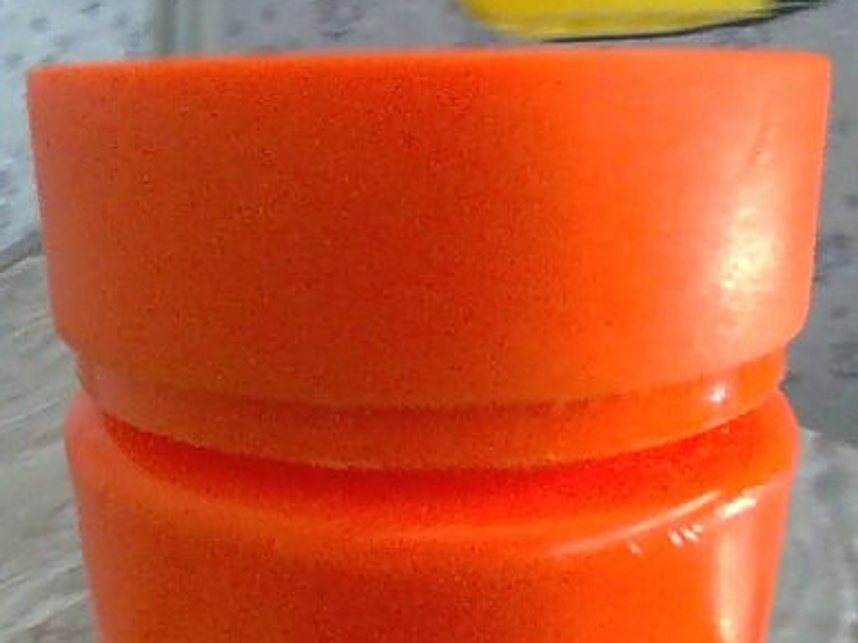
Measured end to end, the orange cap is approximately 4.3 cm.
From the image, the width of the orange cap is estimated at 1.9 cm.
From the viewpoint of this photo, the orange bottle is 4.2 cm away.
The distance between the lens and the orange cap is 3.8 cm.
